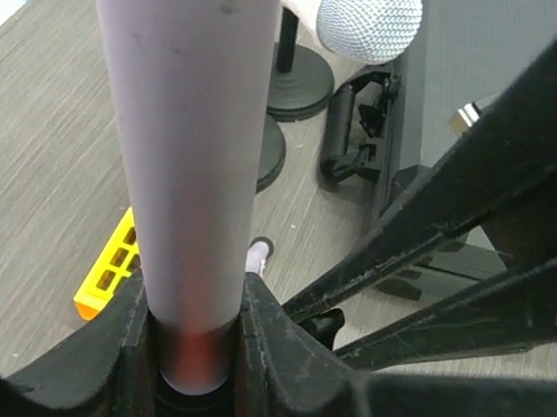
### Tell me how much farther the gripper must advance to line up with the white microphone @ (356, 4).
154 mm

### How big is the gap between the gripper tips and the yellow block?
302 mm

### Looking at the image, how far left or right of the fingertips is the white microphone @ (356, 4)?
right by 74 mm

